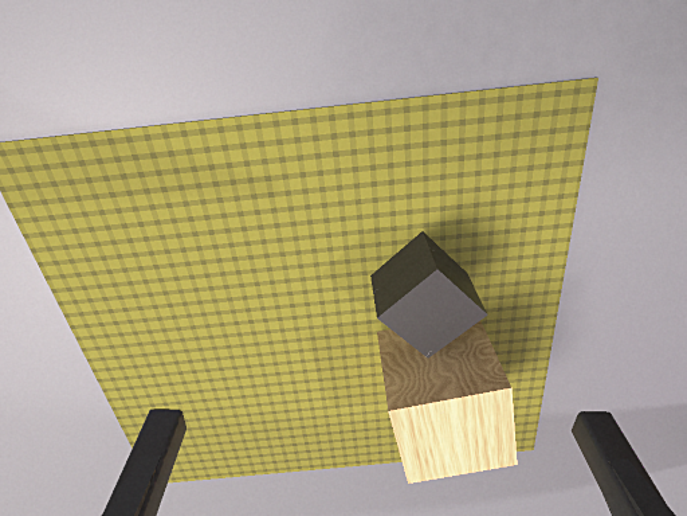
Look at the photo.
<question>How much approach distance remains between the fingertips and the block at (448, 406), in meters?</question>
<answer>I'd say 0.07 m.</answer>
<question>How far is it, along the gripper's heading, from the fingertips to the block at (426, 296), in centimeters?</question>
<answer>9 cm in the pointing direction.</answer>
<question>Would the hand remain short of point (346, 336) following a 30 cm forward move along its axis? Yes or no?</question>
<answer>No</answer>
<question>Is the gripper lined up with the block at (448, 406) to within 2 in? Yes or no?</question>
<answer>No</answer>
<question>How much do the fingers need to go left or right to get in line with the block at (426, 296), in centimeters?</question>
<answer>About 3 cm right.</answer>
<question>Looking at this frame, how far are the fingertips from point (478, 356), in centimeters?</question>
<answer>Around 13 cm, I'd say.</answer>
